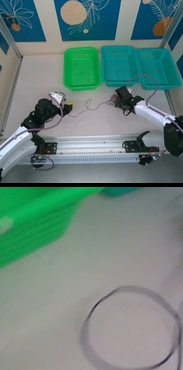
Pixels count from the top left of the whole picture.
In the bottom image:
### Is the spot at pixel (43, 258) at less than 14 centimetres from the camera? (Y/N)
N

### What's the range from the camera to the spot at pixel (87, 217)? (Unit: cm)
It's 39.4 centimetres away.

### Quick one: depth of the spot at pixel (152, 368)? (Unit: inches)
I'd estimate 11.4 inches.

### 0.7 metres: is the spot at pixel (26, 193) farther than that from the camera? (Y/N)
N

